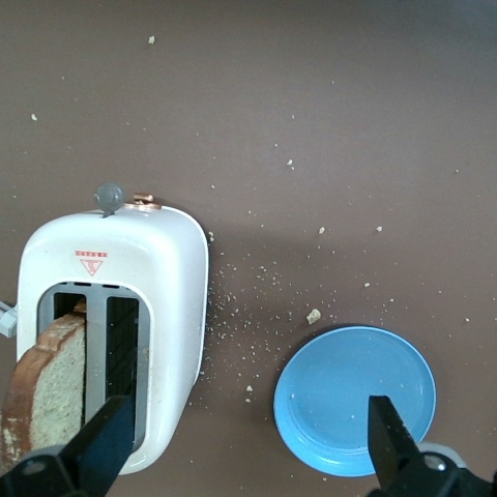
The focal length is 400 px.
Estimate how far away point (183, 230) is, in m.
0.387
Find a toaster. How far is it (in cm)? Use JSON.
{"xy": [132, 258], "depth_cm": 30.8}
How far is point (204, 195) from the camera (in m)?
0.462
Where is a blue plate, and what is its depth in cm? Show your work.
Pixel: (352, 362)
Edge pixels: (286, 445), (419, 353)
Size in pixels = sqrt((419 - 286)^2 + (445 - 353)^2) = 162 px
Actual size: about 19.8 cm
Depth = focal length * actual size / size in pixels = 400 * 19.8 / 162 = 48.9 cm
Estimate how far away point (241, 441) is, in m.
0.515
